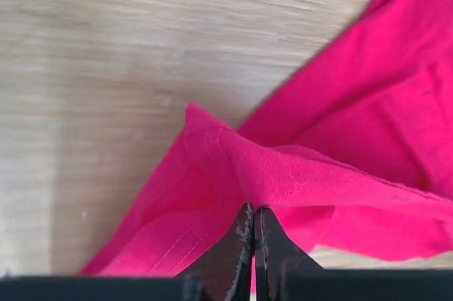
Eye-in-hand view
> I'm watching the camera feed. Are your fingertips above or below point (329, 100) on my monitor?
below
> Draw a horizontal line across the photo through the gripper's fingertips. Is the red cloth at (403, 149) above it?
yes
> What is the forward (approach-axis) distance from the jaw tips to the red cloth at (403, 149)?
16.2cm
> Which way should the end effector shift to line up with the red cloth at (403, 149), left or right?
right
